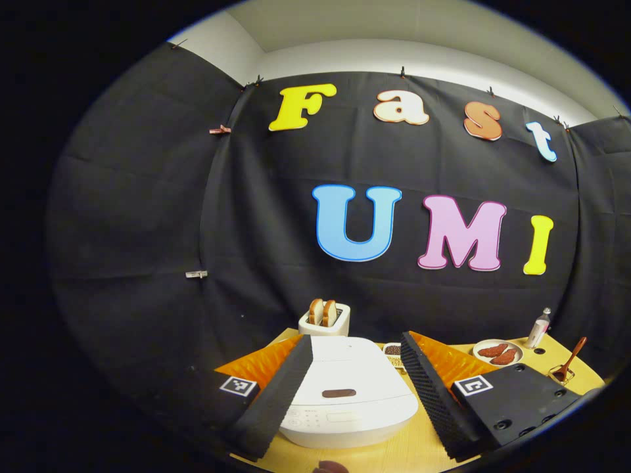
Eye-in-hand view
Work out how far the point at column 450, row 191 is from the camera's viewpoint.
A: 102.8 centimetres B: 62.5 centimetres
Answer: B
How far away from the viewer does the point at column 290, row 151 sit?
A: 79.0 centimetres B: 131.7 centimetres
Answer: A
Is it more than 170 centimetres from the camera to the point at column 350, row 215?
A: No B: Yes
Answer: A
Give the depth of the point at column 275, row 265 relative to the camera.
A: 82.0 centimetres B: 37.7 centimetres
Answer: A
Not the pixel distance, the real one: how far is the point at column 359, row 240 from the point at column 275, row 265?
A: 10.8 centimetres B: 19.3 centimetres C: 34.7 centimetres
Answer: C
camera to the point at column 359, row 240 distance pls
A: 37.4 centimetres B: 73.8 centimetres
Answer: B
